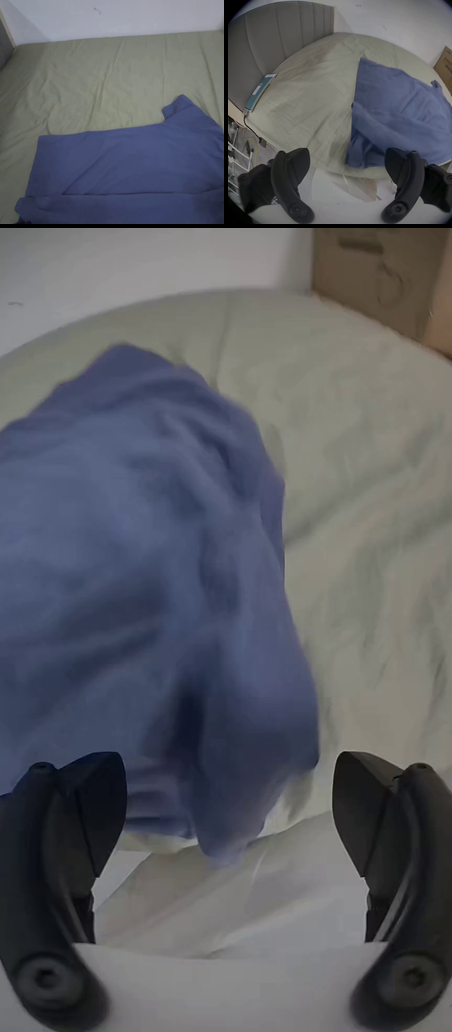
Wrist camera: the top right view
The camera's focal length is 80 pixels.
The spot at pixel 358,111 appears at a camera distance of 0.163 m.
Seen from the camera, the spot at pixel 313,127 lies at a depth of 0.148 m.
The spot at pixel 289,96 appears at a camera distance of 0.184 m.
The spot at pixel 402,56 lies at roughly 0.391 m from the camera.
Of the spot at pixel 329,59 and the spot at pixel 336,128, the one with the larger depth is the spot at pixel 329,59.
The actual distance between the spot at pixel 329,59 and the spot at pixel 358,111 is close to 0.234 m.
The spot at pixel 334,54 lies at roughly 0.298 m from the camera.
